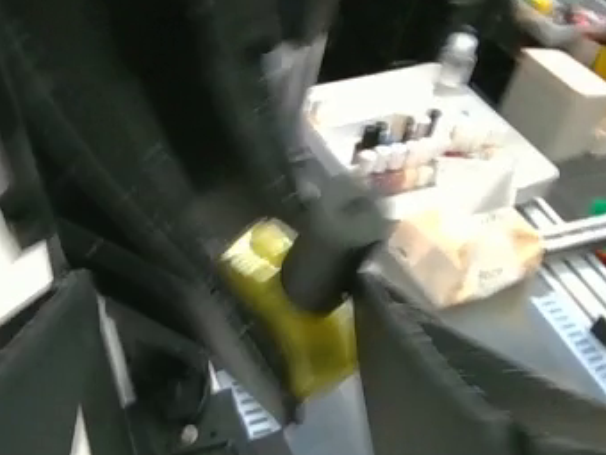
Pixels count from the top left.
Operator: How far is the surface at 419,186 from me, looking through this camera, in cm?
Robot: ~88.3 cm
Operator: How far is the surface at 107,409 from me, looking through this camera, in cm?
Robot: ~61.5 cm
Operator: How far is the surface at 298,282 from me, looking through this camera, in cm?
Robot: ~14.0 cm
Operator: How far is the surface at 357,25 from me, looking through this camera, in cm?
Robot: ~227.5 cm
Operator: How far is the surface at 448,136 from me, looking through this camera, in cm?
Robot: ~88.5 cm
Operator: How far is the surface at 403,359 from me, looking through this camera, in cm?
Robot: ~10.4 cm
